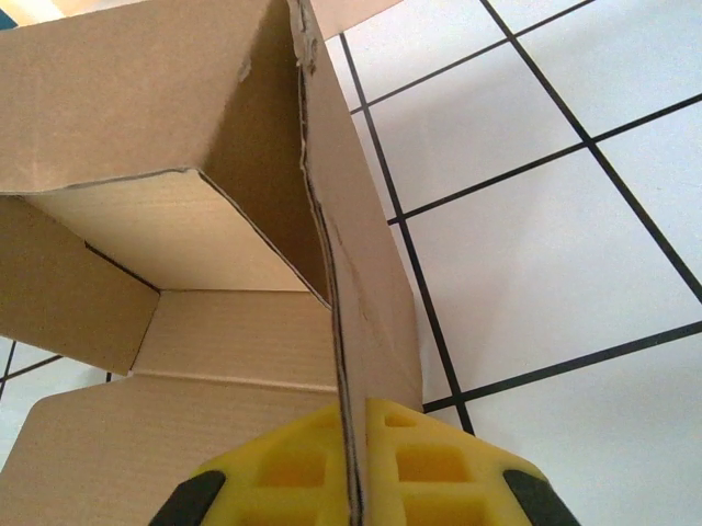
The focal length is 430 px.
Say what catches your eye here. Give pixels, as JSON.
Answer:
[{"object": "thin upright cardboard wall", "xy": [329, 252]}]

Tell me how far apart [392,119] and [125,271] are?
0.18 metres

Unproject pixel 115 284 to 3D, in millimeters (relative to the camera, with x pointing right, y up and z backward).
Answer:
(-120, -9, -220)

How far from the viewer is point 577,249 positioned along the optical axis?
18.9 centimetres

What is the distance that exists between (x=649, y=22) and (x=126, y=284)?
0.31 m

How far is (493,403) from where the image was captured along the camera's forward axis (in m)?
0.17

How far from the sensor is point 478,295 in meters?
0.20

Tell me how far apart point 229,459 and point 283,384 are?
0.459ft

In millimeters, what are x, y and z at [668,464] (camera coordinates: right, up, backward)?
(106, -66, -143)

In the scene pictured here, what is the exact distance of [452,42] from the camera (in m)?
0.29

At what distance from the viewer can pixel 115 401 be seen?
231 millimetres

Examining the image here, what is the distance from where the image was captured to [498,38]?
27.1 cm

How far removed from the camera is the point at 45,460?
0.23 m

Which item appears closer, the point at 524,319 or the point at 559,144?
the point at 524,319

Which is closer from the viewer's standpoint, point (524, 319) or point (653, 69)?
point (524, 319)

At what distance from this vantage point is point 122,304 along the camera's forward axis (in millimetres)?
230

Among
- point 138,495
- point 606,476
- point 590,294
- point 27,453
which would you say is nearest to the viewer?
point 606,476

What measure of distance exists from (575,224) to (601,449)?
0.10m
